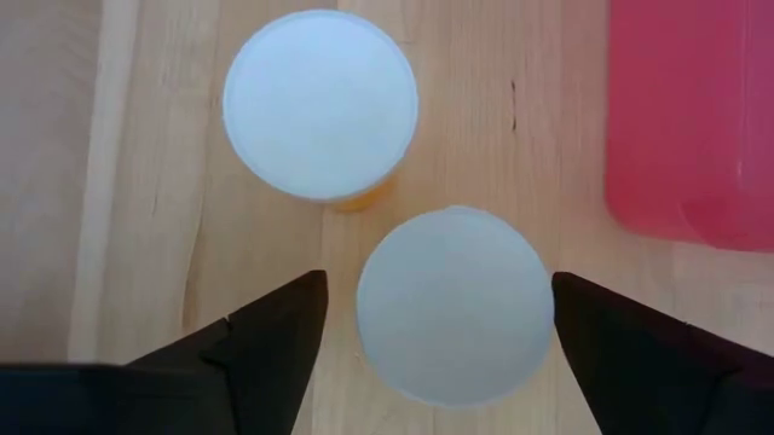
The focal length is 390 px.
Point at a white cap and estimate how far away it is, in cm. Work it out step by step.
Pixel: (321, 102)
Endpoints: (243, 46), (397, 161)
Size in the image = √((397 − 243)² + (161 − 46)²) = 192 px
Real size ≈ 4.5 cm
Depth = focal length × real size / size in the image = 390 × 4.5 / 192 = 9.1 cm
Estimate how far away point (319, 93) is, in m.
0.09
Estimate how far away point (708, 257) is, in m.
0.16
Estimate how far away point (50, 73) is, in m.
0.15
